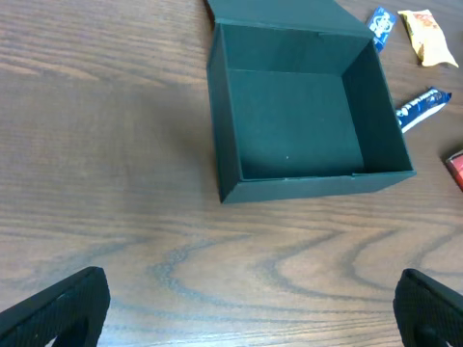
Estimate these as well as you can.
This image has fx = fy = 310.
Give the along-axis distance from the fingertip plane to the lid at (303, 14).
36.7 cm from the fingertips.

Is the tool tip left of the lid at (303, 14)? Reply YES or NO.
YES.

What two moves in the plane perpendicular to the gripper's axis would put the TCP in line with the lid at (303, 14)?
It's 6.7 cm to the right and 8.0 cm up in the gripper's frame.

